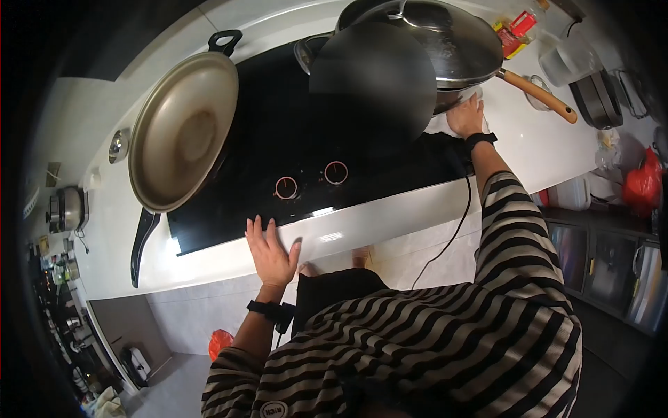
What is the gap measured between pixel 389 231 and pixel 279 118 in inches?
16.21

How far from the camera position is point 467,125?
1.165 ft

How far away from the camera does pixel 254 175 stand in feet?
1.760

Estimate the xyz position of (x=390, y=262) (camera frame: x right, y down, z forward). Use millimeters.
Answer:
(240, 238, 1225)

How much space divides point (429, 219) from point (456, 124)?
0.696 feet

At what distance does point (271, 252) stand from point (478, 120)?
0.526 meters

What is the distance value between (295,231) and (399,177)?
284 millimetres

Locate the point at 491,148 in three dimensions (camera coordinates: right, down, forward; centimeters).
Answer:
(25.0, -12.9, 30.2)

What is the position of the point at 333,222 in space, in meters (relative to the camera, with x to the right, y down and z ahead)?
(-0.032, 0.002, 0.427)

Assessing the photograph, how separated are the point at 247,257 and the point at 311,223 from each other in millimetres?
169

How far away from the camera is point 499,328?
0.148m

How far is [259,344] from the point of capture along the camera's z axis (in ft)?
1.002

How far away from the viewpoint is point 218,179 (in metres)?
0.494

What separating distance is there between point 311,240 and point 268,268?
107 mm

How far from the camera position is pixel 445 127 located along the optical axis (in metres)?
0.388

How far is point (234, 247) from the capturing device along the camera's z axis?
0.433m

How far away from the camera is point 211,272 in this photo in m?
0.449

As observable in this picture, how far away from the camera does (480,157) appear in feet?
1.012
